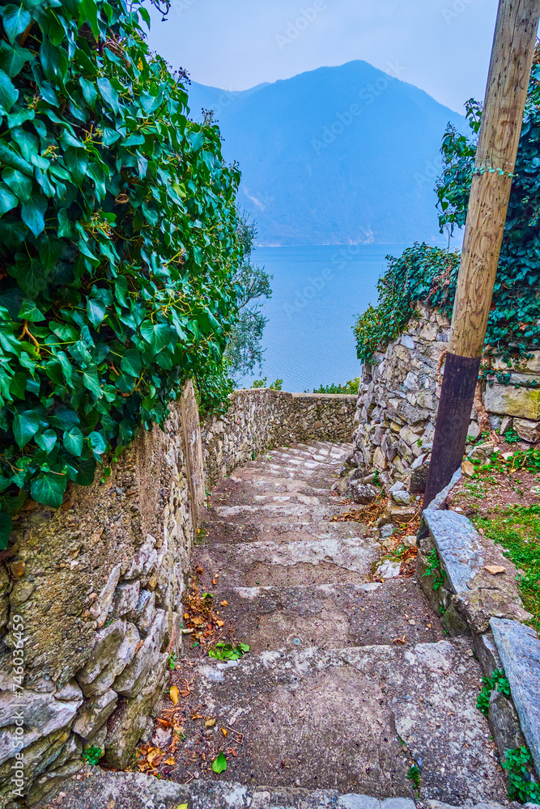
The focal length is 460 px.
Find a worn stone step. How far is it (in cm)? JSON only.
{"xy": [345, 721], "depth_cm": 194.9}
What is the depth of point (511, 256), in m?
2.847
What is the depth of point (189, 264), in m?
2.076
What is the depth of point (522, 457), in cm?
278.7
